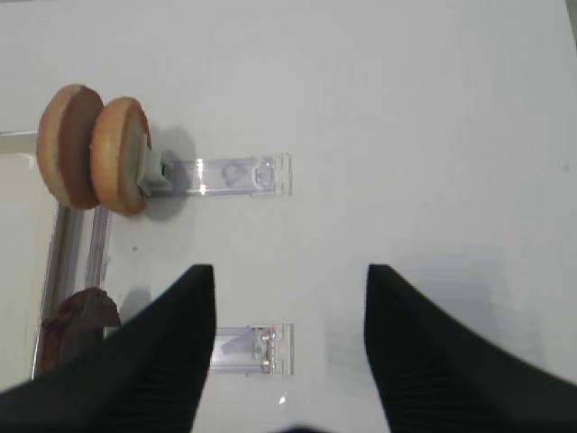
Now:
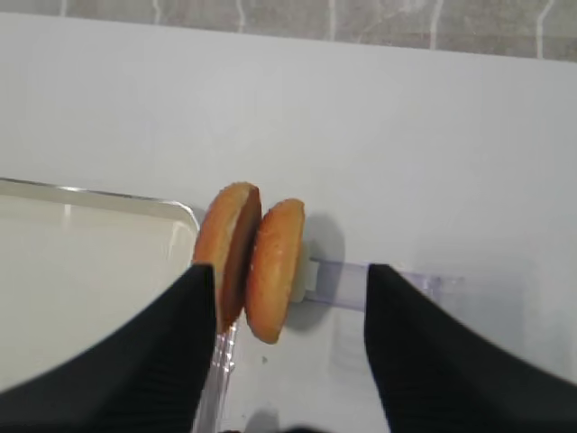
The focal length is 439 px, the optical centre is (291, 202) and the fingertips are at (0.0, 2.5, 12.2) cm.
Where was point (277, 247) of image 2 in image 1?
[105, 123]
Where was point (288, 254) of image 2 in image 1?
[114, 127]
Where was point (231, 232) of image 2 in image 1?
[61, 111]
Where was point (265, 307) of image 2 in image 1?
[100, 170]
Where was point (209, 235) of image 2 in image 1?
[45, 117]
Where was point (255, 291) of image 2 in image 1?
[93, 161]
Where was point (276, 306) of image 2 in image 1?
[109, 167]
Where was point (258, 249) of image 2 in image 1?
[93, 130]
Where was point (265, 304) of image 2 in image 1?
[100, 168]
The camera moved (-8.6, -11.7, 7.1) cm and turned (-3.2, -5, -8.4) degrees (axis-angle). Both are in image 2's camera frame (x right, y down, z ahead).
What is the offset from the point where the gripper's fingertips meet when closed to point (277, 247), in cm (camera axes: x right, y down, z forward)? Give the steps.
Match in image 1: (105, 123)
Lens distortion: small
Corrected for the turn = (105, 123) rotated by (3.2, 5, 8.4) degrees = (161, 77)
Shift in y = 77 - 247 = -170 px
Pixels from centre = 77 - 202 = -125 px
Depth = (focal length × move down - pixels from centre × move ahead) / shift = (439 × (-11.7) - (-125) × 7.1) / (-170) = (-5136.3 - (-887.5)) / (-170) = -4248.8 / (-170) = 25.0 cm
Right of the camera = (x - centre x) × depth / focal length = (277 - 291) × 25.0 / 439 = -0.8 cm
Down from the camera = (y - centre y) × depth / focal length = (247 - 202) × 25.0 / 439 = 2.6 cm
Offset = (right, down, depth) - fingertips = (-0.8, 2.6, 25.0) - (0.0, 2.5, 12.2) = (-0.8, 0.1, 12.8) cm
Between the fingers? no
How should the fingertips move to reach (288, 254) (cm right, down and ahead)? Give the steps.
Match in image 1: (114, 127)
Lens distortion: small
Corrected for the turn = (114, 127) rotated by (3.2, 5, 8.4) degrees = (169, 82)
Shift in y = 82 - 254 = -172 px
Pixels from centre = 82 - 202 = -120 px
Depth = (focal length × move down - pixels from centre × move ahead) / shift = (439 × (-11.7) - (-120) × 7.1) / (-172) = (-5136.3 - (-852)) / (-172) = -4284.3 / (-172) = 24.9 cm
Right of the camera = (x - centre x) × depth / focal length = (288 - 291) × 24.9 / 439 = -0.2 cm
Down from the camera = (y - centre y) × depth / focal length = (254 - 202) × 24.9 / 439 = 2.9 cm
Offset = (right, down, depth) - fingertips = (-0.2, 2.9, 24.9) - (0.0, 2.5, 12.2) = (-0.2, 0.4, 12.7) cm
Between the fingers? no
